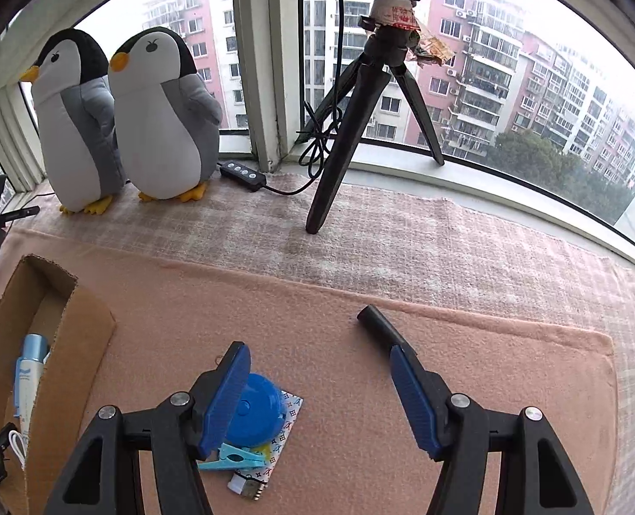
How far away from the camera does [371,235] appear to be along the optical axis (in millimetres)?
256

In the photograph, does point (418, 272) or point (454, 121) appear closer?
point (418, 272)

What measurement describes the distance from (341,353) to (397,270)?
0.09 m

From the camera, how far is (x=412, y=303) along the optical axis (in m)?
0.21

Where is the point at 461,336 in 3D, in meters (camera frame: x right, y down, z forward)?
(0.118, 0.063, 0.189)

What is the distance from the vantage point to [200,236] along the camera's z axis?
0.843 feet

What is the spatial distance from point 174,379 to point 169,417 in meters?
0.14

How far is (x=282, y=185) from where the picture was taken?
0.30 meters

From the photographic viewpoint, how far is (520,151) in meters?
0.27

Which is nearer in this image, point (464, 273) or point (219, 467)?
point (219, 467)

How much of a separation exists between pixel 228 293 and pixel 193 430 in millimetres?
161

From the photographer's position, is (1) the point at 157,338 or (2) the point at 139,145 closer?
(1) the point at 157,338

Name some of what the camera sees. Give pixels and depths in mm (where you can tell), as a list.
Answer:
- turquoise clothespin (231, 457): 123 mm
- blue round case (257, 414): 138 mm
- lighter (246, 486): 118 mm
- patterned card (292, 412): 150 mm
- black cylinder (379, 327): 182 mm
- box (79, 345)

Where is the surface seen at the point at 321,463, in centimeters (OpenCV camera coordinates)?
(0.2, 13.3, 13.6)

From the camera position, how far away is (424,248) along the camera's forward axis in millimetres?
247

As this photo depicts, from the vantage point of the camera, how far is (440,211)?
0.28 m

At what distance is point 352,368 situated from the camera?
0.18 m

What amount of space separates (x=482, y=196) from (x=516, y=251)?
8.8cm
